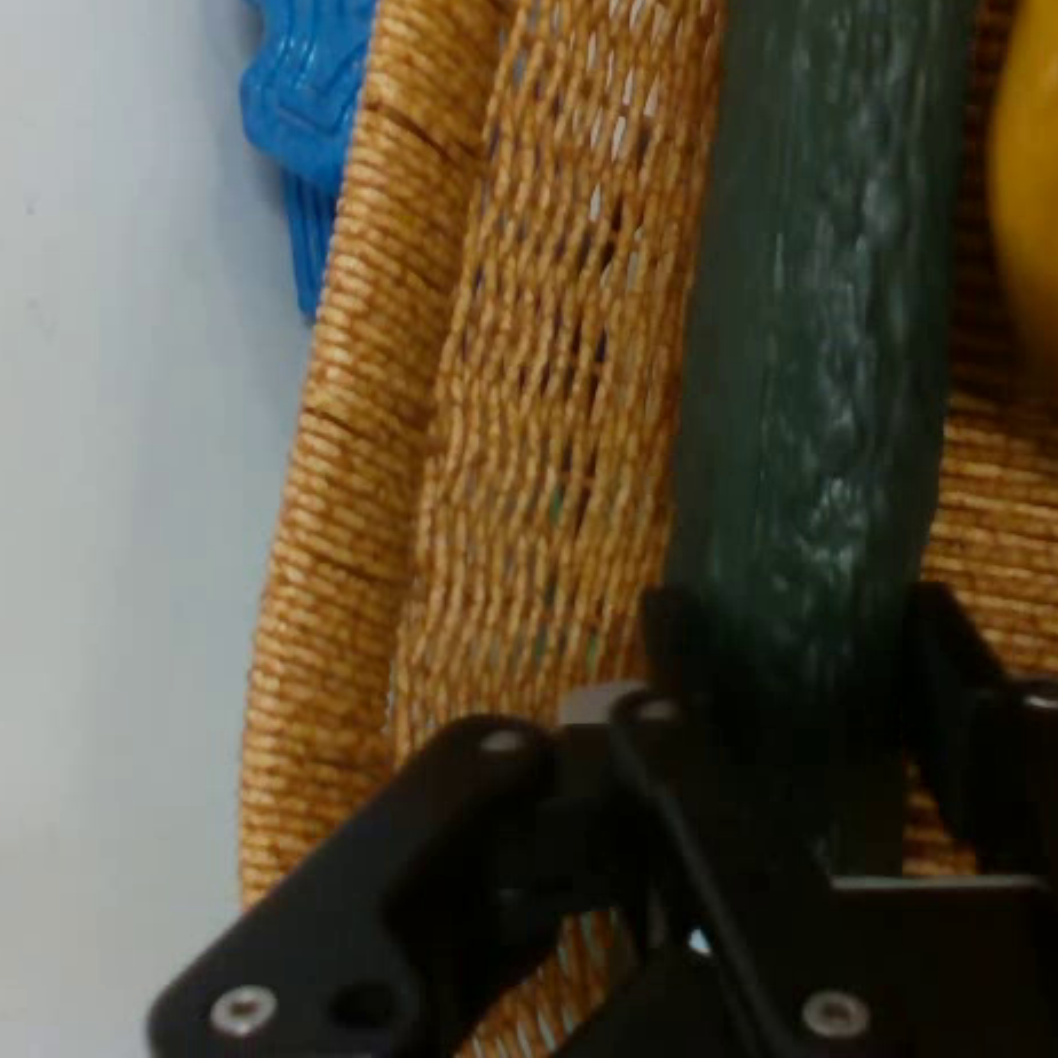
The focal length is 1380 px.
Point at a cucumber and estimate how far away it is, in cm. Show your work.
Pixel: (809, 445)
Edge pixels: (683, 394), (941, 417)
Apparent size = sqrt((941 - 683)^2 + (417 - 394)^2) = 259 px
Actual size ≈ 3.5 cm
Depth = focal length * actual size / apparent size = 1380 * 3.5 / 259 = 18.6 cm
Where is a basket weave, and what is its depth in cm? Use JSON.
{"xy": [472, 530], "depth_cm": 22.3}
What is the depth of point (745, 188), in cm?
18.4
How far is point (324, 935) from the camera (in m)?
0.113
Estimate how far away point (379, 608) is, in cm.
21.1
